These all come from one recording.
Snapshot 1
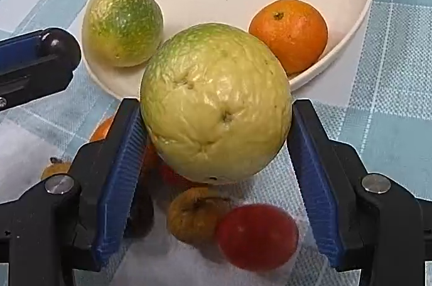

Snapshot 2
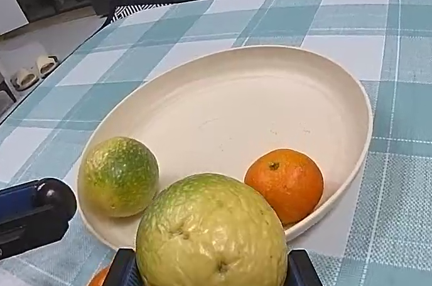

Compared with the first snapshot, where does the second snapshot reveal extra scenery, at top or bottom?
Top.

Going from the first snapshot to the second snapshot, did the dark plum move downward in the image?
Yes.

